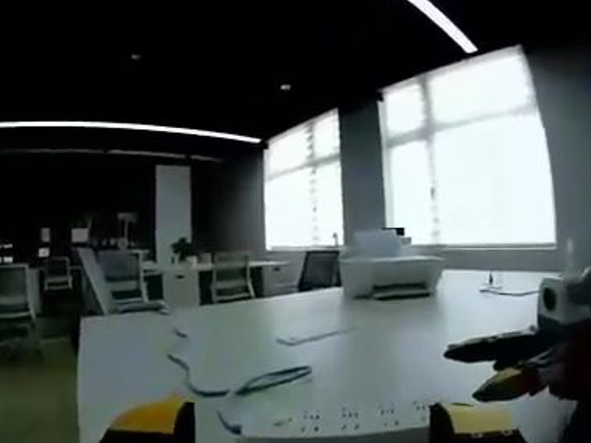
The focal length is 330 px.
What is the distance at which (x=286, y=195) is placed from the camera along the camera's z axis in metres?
4.714

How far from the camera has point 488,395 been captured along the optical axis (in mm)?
224

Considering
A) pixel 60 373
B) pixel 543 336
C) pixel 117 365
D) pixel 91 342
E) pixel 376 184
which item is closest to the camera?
pixel 543 336

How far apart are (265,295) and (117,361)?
3.186m

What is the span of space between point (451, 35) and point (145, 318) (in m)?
2.659

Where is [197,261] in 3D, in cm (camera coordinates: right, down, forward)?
(-116.8, 45.6, 374.7)

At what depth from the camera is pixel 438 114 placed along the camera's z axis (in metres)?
2.870

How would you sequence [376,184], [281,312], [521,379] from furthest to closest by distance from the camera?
[376,184] → [281,312] → [521,379]

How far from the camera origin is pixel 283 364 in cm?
56.8

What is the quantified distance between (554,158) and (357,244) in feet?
6.207

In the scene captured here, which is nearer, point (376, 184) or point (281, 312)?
point (281, 312)

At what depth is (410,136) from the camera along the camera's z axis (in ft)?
10.289

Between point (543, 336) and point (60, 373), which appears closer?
point (543, 336)

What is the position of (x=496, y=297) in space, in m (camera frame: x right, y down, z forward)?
(0.785, 0.279, 1.079)

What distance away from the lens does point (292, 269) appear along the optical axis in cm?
409.1

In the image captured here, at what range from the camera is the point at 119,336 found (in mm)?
725

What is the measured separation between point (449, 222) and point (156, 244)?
4.571m

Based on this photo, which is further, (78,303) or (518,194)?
(78,303)

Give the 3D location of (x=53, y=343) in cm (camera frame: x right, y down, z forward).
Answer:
(-270.8, 126.6, 270.8)

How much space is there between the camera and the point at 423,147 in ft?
9.906

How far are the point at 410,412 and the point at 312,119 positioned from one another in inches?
168.77

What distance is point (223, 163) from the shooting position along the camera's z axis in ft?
19.104

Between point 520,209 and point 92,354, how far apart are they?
2.875 meters
